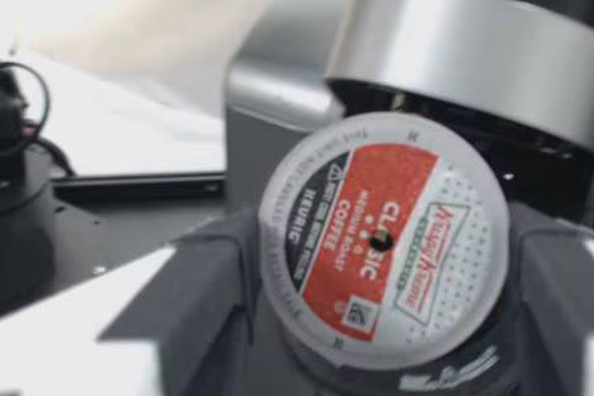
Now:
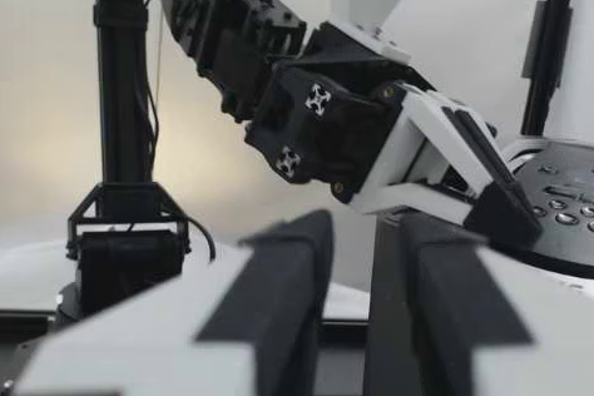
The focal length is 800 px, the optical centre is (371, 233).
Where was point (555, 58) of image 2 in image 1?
out of view
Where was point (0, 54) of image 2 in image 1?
out of view
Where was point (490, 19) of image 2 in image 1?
out of view
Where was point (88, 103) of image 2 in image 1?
out of view
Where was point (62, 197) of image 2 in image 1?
out of view
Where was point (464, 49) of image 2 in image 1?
out of view
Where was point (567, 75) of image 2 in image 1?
out of view
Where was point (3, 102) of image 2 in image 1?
out of view
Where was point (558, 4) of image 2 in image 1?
out of view
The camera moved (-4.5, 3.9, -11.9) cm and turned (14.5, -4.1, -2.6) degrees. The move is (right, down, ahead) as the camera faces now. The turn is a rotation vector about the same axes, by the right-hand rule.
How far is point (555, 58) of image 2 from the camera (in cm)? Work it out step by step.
Same point in image 1: out of view, so can't triangulate
Depth ≈ 95.6 cm
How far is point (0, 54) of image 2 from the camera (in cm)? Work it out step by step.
Same point in image 1: out of view, so can't triangulate
Depth ≈ 87.6 cm
